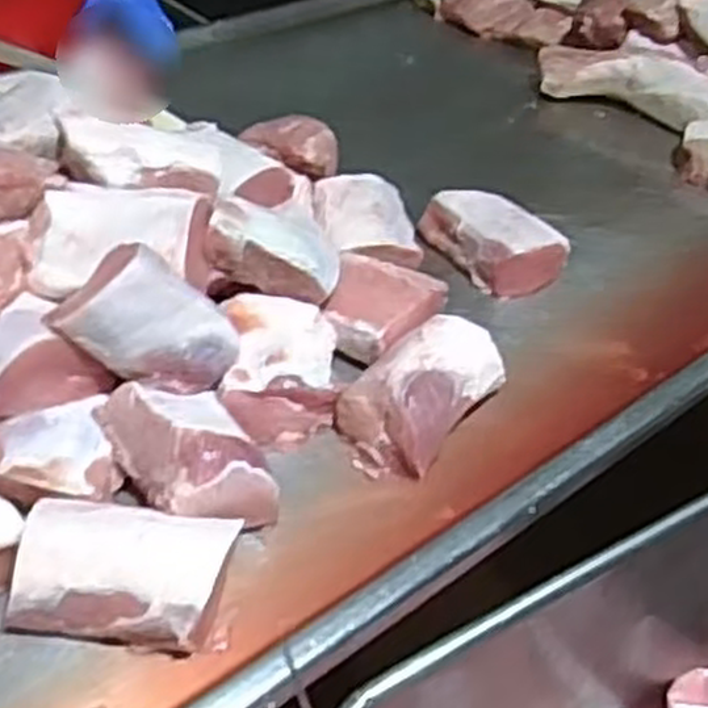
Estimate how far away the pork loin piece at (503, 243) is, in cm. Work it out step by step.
Edge pixels: (430, 198), (554, 280)
True size: about 18.9 cm
Size in pixels = sqrt((554 - 430)^2 + (280 - 198)^2) = 149 px
Focal length: about 1010 px
Distance from the camera = focal length * true size / size in pixels = 1010 * 18.9 / 149 = 128.1 cm
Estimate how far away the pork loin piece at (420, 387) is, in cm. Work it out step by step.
Edge pixels: (477, 324), (356, 465)
True size: about 18.8 cm
Size in pixels = sqrt((477 - 356)^2 + (465 - 324)^2) = 186 px
Distance from the camera = focal length * true size / size in pixels = 1010 * 18.8 / 186 = 102.1 cm
